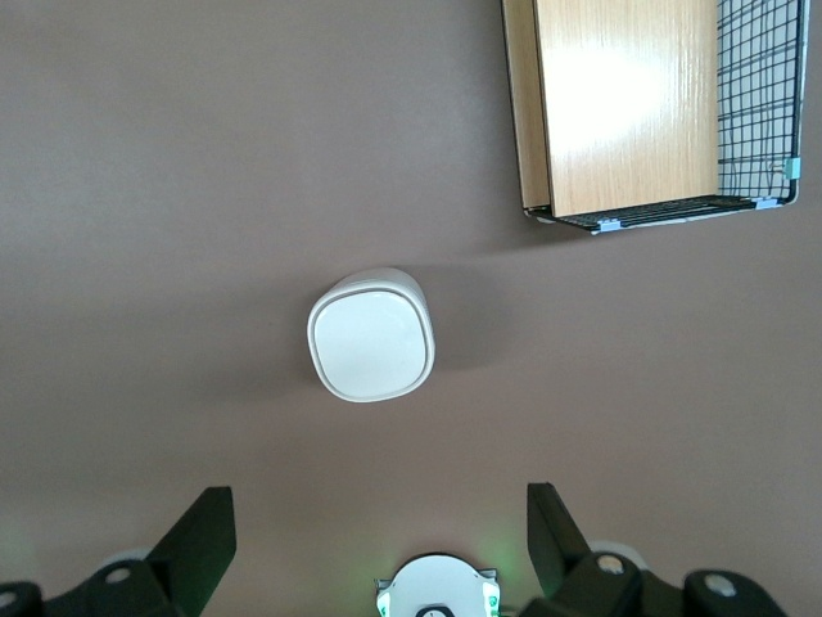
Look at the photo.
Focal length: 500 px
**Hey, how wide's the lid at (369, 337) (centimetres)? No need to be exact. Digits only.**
13

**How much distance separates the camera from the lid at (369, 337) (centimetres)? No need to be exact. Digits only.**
53

